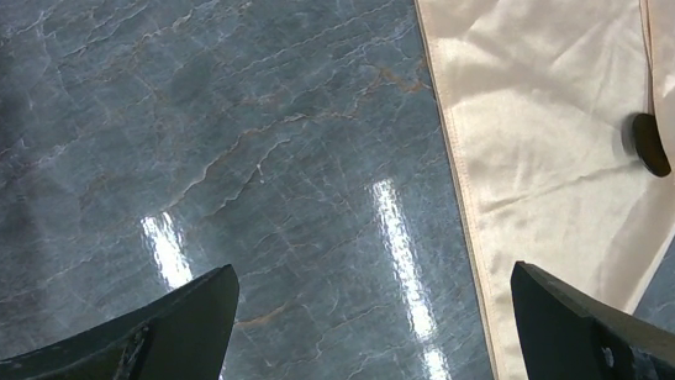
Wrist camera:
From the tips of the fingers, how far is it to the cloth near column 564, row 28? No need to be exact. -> 29 centimetres.
